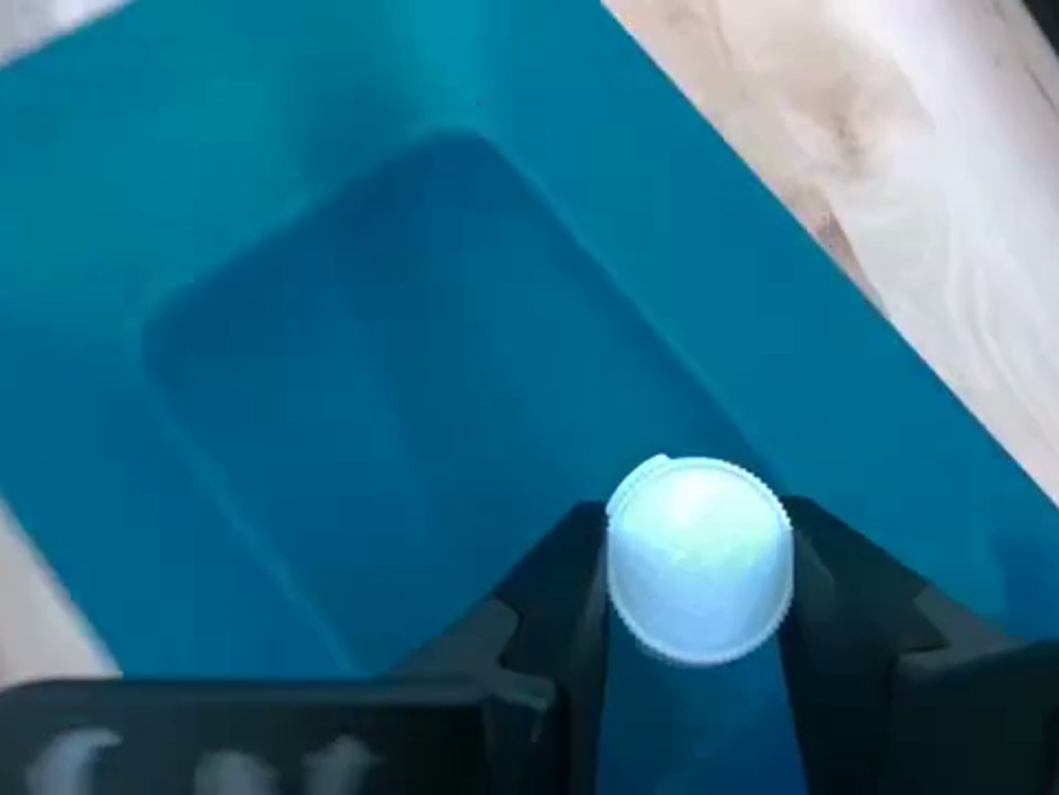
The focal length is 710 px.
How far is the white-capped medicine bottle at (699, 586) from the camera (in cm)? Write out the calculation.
Actual size ≈ 2.6 cm
Opposite edges: (699, 458), (699, 665)
Size in the image = 665 − 458 = 207 px
Distance from the camera = focal length × actual size ÷ size in the image = 710 × 2.6 ÷ 207 = 8.9 cm
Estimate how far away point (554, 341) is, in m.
0.19
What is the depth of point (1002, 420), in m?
0.21
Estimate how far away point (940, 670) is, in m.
0.06
